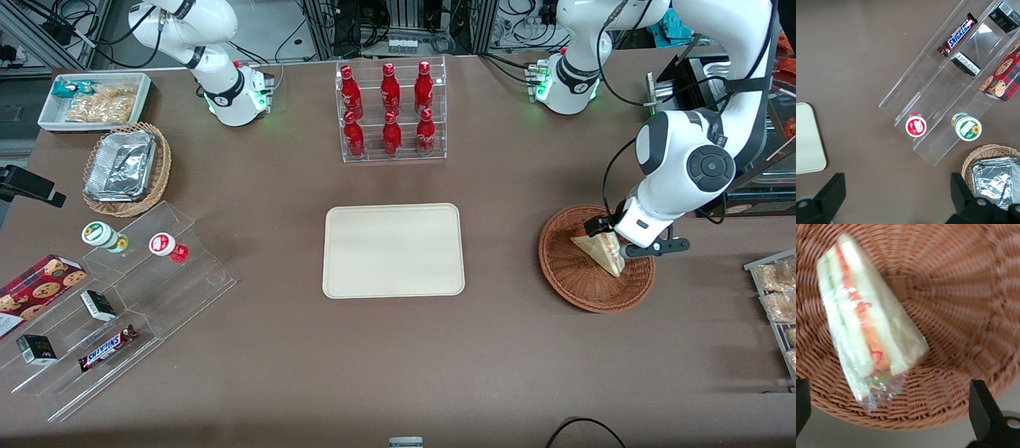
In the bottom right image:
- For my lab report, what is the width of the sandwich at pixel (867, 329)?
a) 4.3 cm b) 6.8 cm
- b) 6.8 cm
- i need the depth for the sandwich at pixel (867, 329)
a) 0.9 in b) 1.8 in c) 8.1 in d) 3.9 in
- c) 8.1 in
